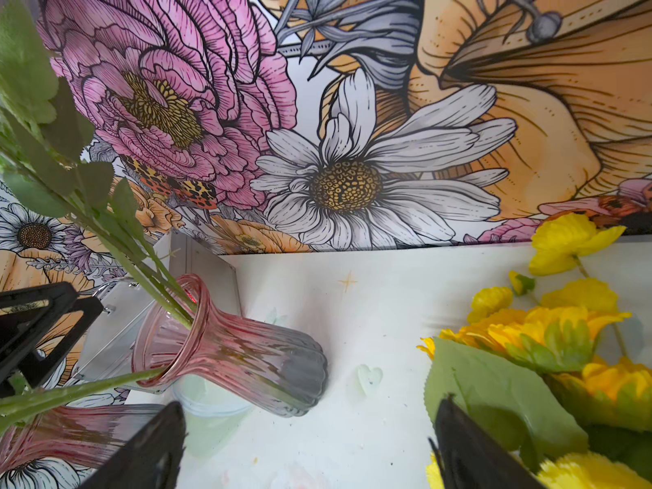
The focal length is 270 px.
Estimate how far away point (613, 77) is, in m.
0.17
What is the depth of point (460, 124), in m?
0.23
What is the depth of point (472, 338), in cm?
22.0
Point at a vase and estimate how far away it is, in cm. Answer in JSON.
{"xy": [265, 362], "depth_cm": 30.2}
